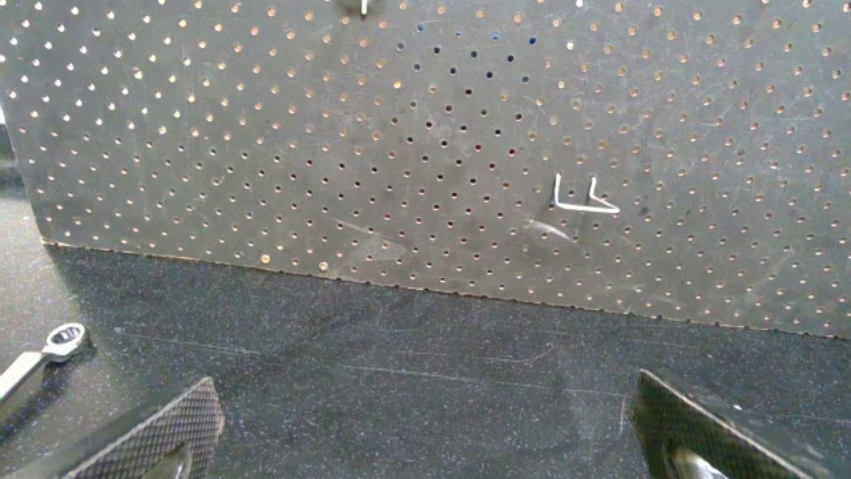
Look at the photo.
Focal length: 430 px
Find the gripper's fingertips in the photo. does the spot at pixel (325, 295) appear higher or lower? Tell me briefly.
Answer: The spot at pixel (325, 295) is higher in the photo.
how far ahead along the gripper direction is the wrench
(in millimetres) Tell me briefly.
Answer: 144mm.
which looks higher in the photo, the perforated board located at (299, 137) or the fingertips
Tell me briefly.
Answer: The perforated board located at (299, 137) is higher in the photo.
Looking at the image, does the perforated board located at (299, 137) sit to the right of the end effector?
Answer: no
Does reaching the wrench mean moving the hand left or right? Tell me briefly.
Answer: Pretty sure it's left.
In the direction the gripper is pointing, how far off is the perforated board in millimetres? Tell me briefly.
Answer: 257mm forward.
